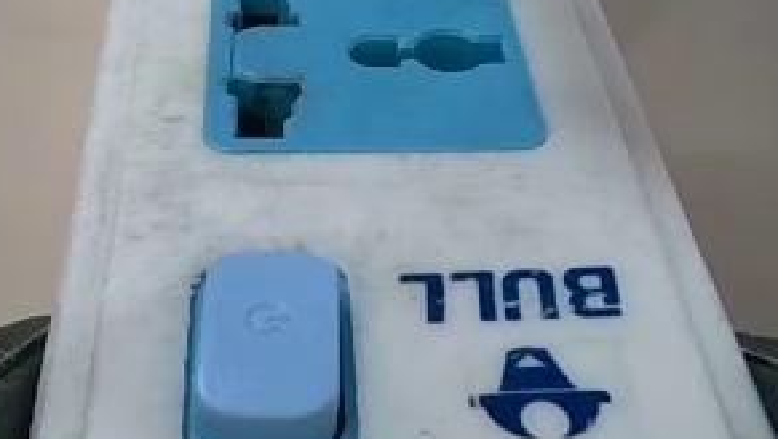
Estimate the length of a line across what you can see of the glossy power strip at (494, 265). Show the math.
Physical size ≈ 5.2 cm
Edge pixels: (78, 196), (719, 303)
Apparent size = sqrt((719 - 78)^2 + (303 - 196)^2) = 650 px
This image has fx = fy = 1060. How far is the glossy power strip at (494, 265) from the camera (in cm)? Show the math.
Distance from the camera = focal length * physical size / apparent size = 1060 * 5.2 / 650 = 8.5 cm
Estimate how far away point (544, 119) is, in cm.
9.6
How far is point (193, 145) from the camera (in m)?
0.09
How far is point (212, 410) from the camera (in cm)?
7.0
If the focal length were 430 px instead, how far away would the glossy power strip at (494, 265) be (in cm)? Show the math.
Distance from the camera = focal length * physical size / apparent size = 430 * 5.2 / 650 = 3.4 cm
